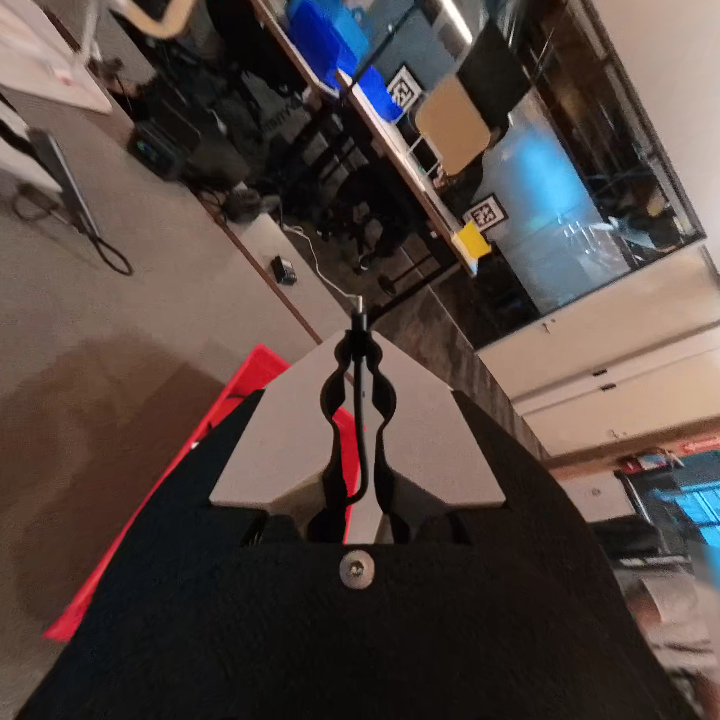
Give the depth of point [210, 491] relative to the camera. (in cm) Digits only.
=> 6.7
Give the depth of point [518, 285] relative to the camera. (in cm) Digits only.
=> 366.4
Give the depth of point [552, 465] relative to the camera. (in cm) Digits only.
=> 313.4
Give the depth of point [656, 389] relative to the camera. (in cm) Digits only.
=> 365.0
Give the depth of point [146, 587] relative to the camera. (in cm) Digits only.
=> 5.2
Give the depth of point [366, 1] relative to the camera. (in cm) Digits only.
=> 287.5
